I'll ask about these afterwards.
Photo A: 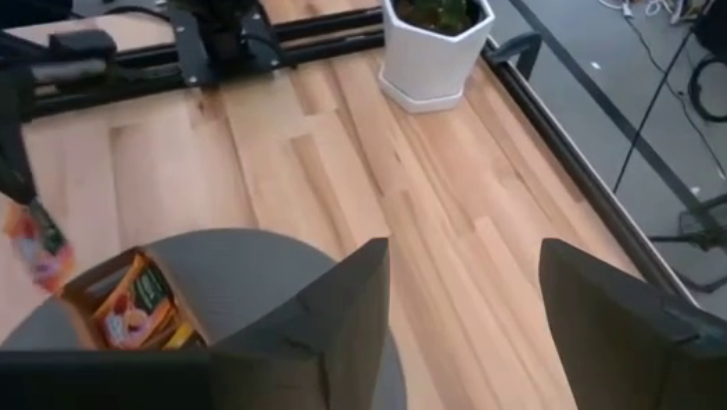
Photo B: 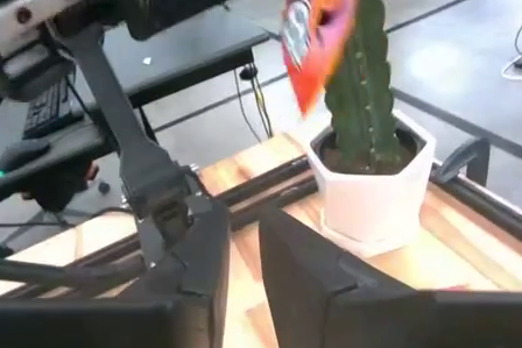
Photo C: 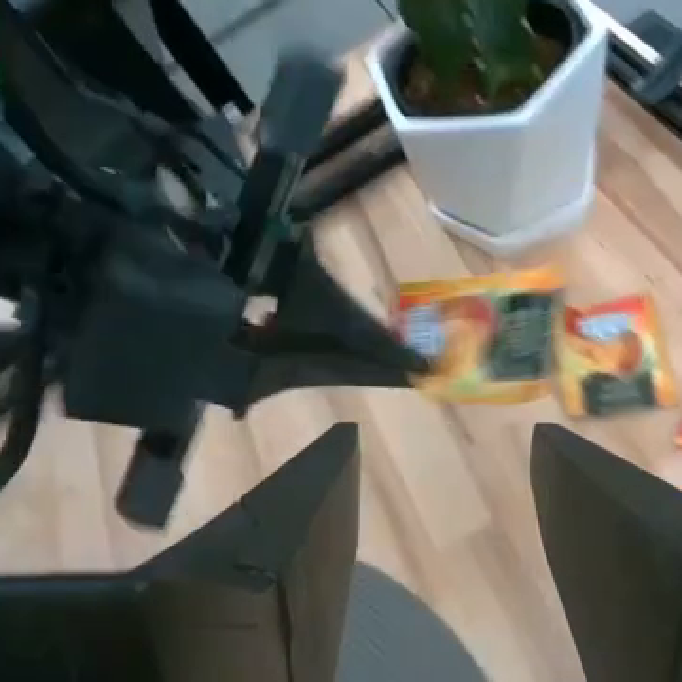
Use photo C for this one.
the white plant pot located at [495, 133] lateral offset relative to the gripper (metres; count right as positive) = 0.045
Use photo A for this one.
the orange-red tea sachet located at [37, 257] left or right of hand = left
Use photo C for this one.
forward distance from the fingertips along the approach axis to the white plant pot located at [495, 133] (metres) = 0.264
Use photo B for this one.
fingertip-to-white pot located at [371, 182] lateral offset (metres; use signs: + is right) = 0.159
